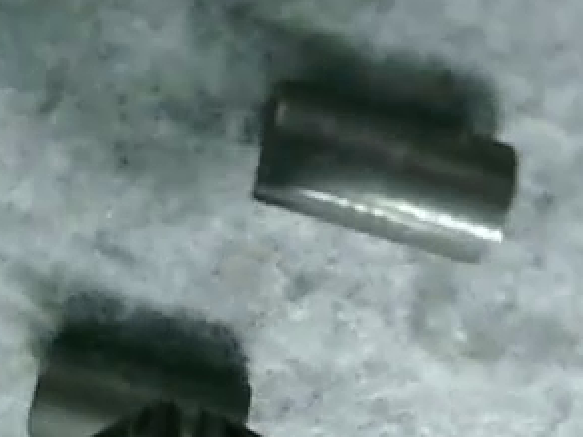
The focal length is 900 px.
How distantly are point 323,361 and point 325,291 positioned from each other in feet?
0.04

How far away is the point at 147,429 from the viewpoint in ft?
0.36

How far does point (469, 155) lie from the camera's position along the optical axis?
0.13 metres

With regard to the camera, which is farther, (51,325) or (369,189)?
(51,325)

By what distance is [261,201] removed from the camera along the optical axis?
0.13 meters

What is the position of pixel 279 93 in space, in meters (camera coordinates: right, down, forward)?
(-0.002, -0.017, 0.126)

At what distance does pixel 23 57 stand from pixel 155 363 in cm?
5.3

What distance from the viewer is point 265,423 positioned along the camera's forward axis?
0.523 ft

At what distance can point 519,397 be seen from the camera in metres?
0.15

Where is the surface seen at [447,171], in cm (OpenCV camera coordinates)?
(2.1, -0.6, 12.5)

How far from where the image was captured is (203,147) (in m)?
0.14

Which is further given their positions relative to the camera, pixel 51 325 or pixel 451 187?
pixel 51 325

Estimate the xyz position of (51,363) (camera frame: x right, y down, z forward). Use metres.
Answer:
(-0.039, 0.023, 0.142)

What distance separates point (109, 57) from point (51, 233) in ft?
0.10

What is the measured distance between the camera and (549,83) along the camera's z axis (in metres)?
0.13

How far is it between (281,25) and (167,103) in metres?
0.02

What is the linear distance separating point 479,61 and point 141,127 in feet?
0.17

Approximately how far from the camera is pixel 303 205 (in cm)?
12.7

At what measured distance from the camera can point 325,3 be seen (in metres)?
0.13
